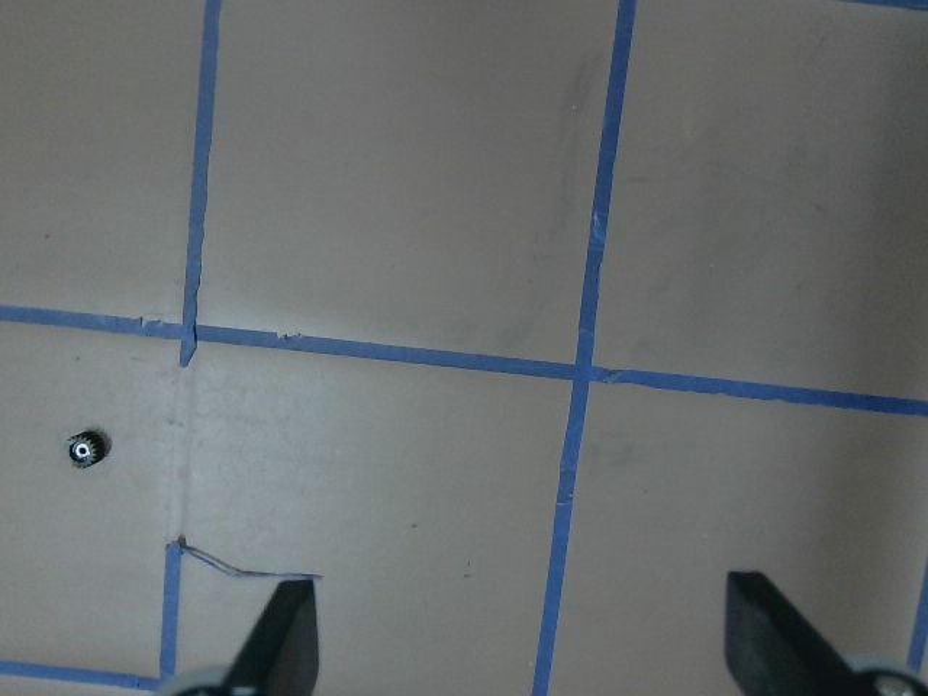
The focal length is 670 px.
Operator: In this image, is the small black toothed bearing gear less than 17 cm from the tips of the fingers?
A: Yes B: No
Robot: B
